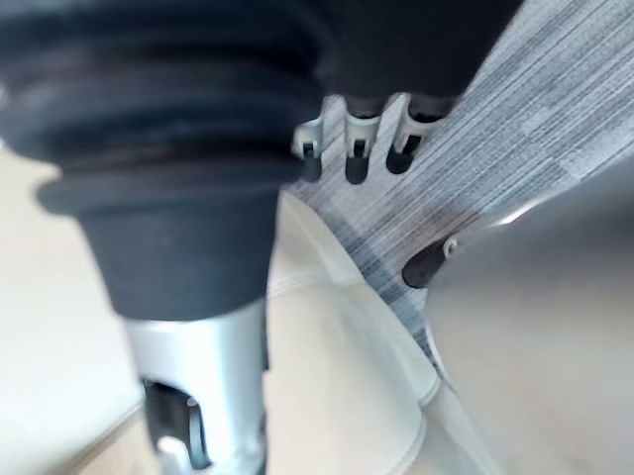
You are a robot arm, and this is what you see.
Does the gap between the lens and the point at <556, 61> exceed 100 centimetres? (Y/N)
N.
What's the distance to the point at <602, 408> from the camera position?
Roughly 11.2 centimetres.
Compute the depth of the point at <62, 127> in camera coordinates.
Roughly 5.0 centimetres.
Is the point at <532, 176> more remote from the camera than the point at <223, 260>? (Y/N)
Y.
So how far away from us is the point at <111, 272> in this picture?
Roughly 6.1 centimetres.
